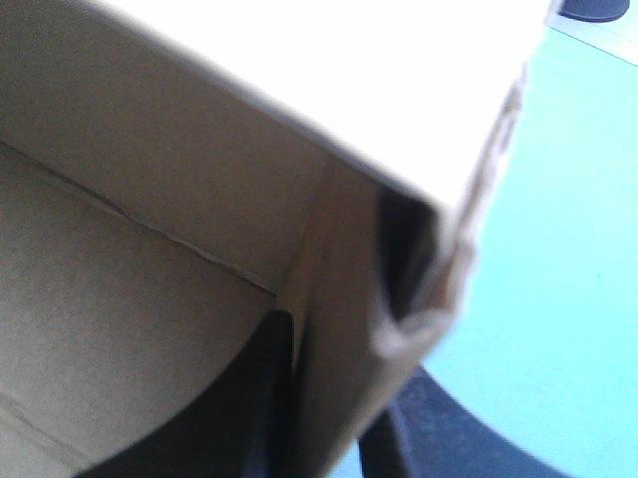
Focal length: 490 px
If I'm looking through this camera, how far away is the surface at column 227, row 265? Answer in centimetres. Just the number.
24.0
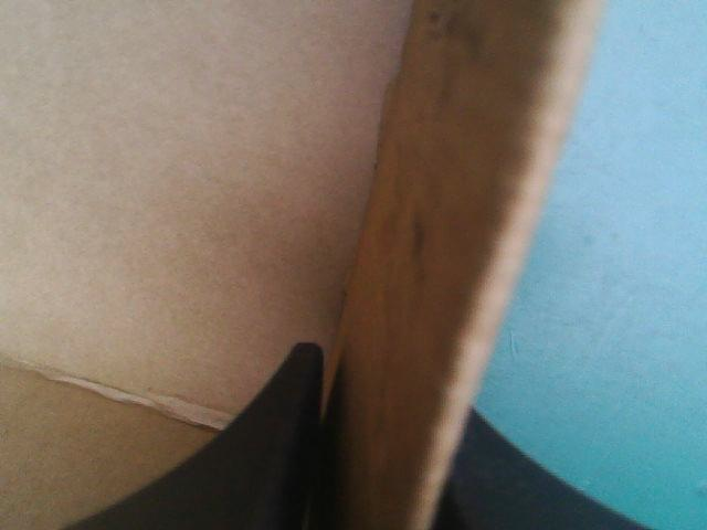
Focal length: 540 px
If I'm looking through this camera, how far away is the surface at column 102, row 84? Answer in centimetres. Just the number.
14.7
